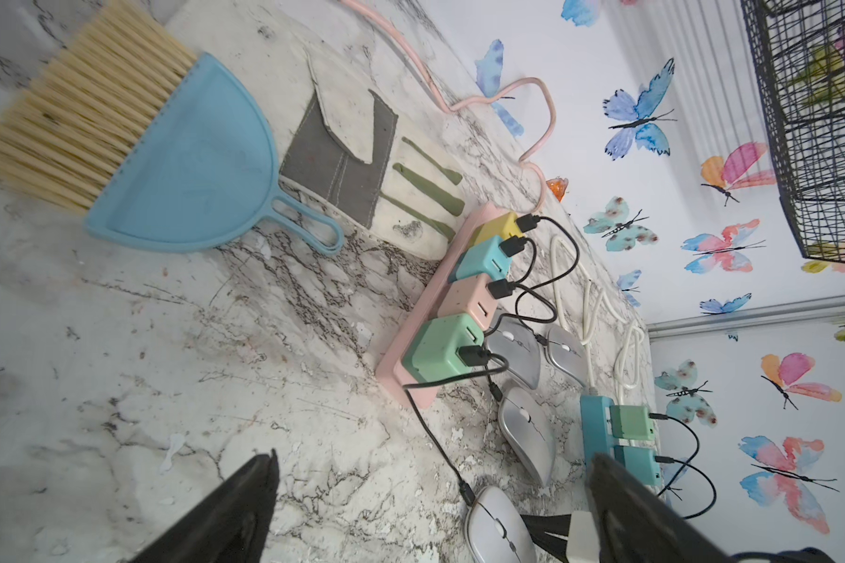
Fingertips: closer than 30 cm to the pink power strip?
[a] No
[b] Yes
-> b
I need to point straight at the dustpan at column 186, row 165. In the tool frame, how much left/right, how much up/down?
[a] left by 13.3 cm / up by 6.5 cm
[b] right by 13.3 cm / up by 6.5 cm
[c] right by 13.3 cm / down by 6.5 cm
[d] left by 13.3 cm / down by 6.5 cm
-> a
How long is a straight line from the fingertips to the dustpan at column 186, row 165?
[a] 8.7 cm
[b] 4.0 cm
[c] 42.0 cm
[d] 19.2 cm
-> d
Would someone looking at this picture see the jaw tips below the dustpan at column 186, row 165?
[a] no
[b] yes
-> b
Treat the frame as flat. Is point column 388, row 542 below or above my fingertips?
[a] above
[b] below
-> b
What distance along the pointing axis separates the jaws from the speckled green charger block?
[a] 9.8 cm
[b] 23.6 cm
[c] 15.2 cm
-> a
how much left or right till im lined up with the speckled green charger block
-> right by 1.0 cm
